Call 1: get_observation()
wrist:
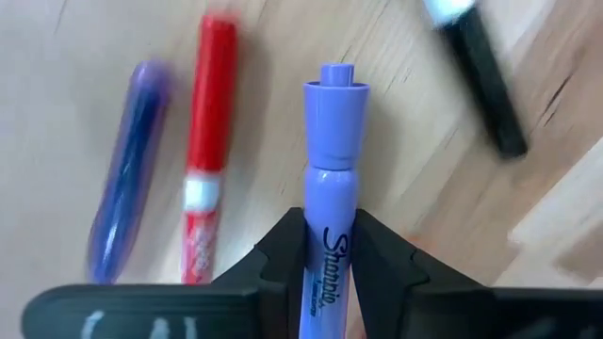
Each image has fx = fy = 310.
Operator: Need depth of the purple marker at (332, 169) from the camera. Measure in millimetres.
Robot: 84 millimeters
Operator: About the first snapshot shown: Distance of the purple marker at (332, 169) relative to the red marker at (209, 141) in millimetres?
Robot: 38 millimeters
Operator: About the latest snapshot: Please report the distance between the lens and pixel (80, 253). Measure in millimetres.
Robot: 117 millimeters
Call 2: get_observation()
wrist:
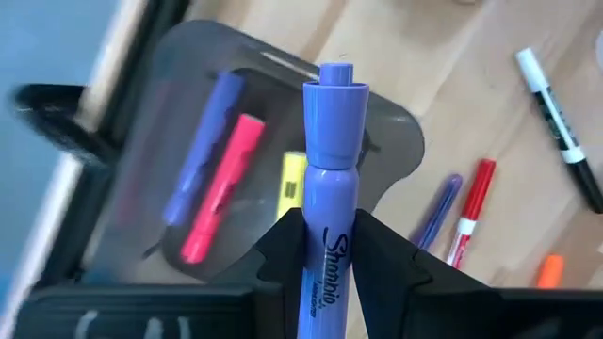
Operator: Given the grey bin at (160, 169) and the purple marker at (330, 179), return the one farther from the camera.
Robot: The grey bin
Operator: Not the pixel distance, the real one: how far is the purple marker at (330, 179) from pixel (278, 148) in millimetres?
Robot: 146 millimeters
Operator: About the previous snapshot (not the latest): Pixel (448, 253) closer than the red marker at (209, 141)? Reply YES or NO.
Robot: NO
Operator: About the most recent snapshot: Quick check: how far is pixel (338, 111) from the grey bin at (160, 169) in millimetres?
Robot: 194 millimeters
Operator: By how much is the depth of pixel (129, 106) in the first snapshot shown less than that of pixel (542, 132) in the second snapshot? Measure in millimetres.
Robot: 124 millimeters
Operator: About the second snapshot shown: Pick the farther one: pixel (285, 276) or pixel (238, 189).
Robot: Pixel (238, 189)
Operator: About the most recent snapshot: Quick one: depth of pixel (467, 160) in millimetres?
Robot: 225 millimeters
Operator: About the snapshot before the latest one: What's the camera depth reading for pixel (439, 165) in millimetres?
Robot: 102 millimeters
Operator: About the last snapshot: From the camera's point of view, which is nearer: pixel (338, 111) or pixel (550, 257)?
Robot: Pixel (338, 111)
